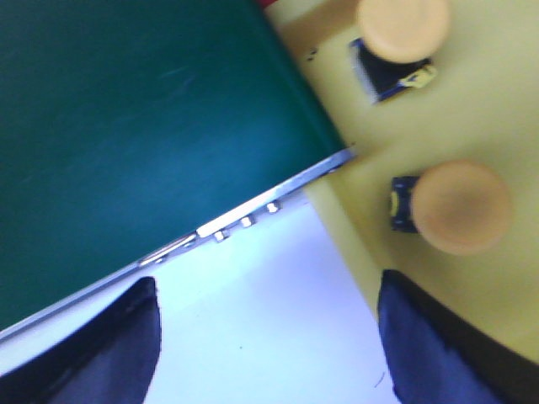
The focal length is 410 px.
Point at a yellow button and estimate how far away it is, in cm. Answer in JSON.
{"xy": [402, 31], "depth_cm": 17.1}
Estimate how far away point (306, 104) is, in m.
0.19
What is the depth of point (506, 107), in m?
0.24
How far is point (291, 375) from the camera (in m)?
0.25
